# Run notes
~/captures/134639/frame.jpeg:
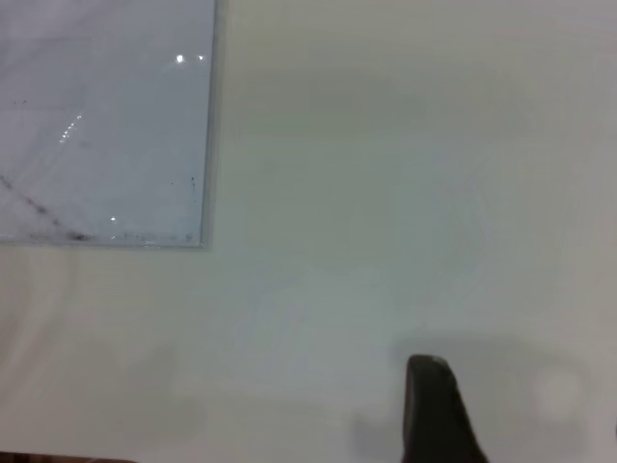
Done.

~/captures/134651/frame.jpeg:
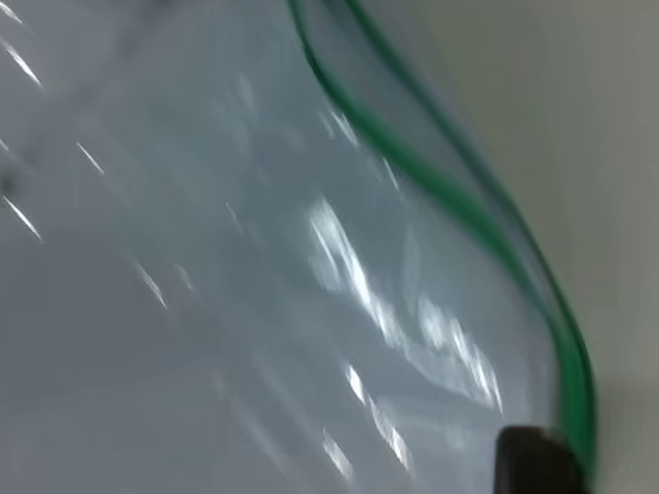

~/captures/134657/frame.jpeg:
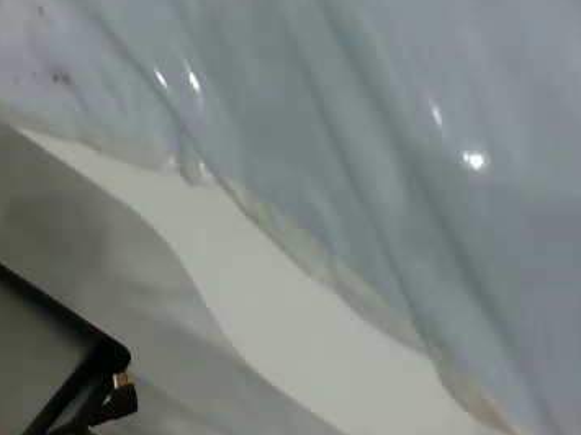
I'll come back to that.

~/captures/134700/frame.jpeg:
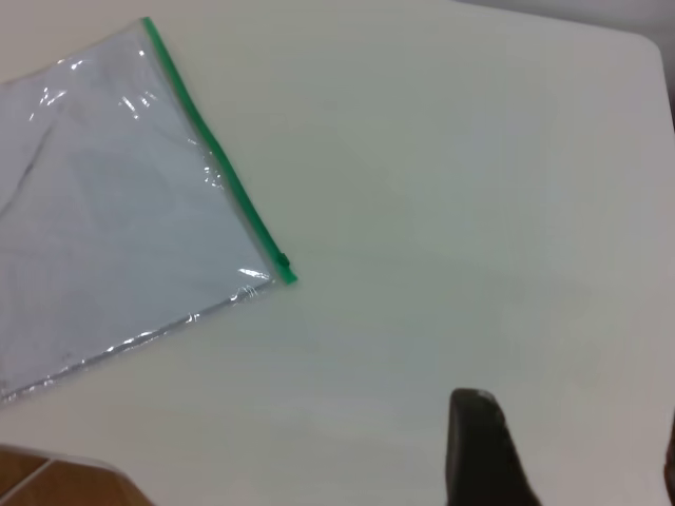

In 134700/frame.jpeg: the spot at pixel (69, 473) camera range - 44.7 cm
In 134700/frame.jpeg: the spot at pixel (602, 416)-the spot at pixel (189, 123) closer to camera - the spot at pixel (602, 416)
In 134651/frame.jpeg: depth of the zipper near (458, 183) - 34.5 cm
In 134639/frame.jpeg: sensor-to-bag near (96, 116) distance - 49.3 cm
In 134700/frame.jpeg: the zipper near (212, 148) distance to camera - 60.6 cm
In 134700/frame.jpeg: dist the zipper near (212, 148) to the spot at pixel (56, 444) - 29.1 cm
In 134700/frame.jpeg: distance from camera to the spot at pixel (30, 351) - 48.9 cm
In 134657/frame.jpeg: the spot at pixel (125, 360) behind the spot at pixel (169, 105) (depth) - 27.8 cm
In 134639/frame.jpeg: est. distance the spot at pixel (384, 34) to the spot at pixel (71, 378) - 36.9 cm
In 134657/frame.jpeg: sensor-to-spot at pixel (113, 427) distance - 56.6 cm
